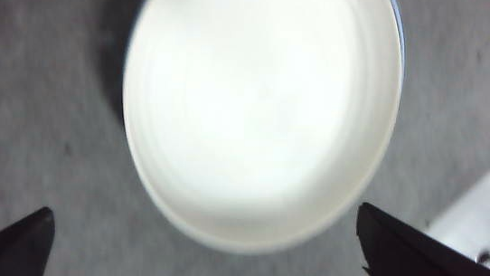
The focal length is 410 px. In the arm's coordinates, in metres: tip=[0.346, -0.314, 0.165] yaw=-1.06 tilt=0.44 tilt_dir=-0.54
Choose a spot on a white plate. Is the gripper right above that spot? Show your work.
White plate: pixel (264, 68)
Spot straight below the gripper: (133, 145)
Offset right in the picture ≈ 0.091 m
Offset up in the picture ≈ 0.040 m
Picture right, in the arm's axes = (cos(yaw), sin(yaw)) = (cos(-1.06), sin(-1.06)) = (0.489, -0.872)
Picture up, in the arm's axes = (-sin(yaw), cos(yaw)) = (0.872, 0.489)
Move = offset right × picture right + offset up × picture up = 0.091 × (0.489, -0.872) + 0.040 × (0.872, 0.489) = (0.079, -0.060) m
Target = tip + move = (0.346, -0.314) + (0.079, -0.060) = (0.425, -0.374) m
Length of the move = √(0.079² + (-0.060)²) = 0.099 m
Lined up (within 0.02 m)? 0.099 ≥ 0.02, so no
